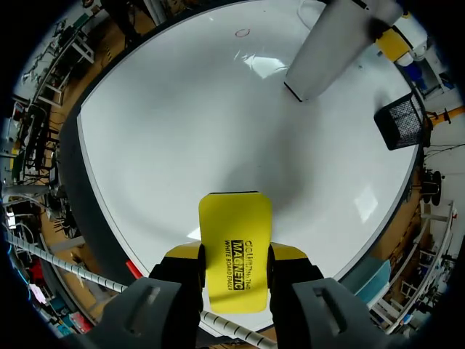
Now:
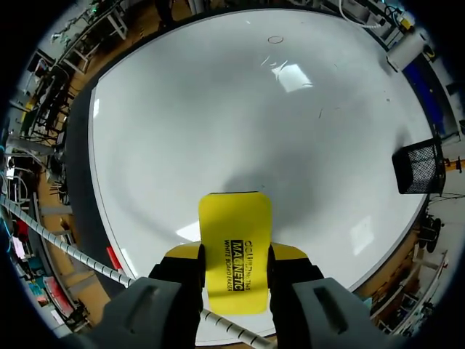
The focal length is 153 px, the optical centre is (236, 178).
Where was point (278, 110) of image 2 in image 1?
[258, 98]
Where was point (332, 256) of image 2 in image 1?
[339, 227]
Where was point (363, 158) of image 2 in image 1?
[350, 128]
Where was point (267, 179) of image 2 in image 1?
[260, 164]
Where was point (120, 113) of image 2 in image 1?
[108, 133]
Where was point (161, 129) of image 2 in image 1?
[151, 139]
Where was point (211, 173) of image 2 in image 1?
[207, 170]
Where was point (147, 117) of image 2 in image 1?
[135, 131]
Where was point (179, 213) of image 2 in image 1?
[184, 214]
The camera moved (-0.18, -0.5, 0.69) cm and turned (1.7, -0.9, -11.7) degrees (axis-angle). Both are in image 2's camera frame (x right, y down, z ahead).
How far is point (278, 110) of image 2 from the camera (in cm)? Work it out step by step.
Same point in image 1: (258, 98)
Lens distortion: too large to triangulate
Estimated depth ≈ 16.5 cm
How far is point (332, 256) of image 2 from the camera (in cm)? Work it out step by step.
Same point in image 1: (339, 227)
Lens distortion: too large to triangulate
Estimated depth ≈ 14.8 cm
